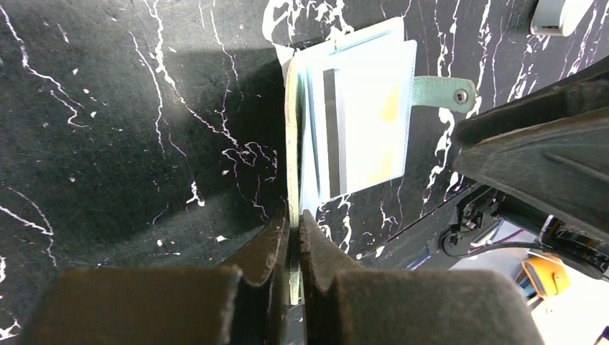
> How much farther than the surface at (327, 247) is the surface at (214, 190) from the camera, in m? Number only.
0.077
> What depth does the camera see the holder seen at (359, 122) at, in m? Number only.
0.183
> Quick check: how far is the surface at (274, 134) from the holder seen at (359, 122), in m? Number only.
0.050
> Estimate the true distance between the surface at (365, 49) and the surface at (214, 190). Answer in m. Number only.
0.113
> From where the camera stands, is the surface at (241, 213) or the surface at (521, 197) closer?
surface at (521, 197)
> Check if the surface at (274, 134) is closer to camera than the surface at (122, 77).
No
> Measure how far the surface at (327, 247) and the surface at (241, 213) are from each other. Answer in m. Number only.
0.103
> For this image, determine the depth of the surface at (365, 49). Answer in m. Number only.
0.170
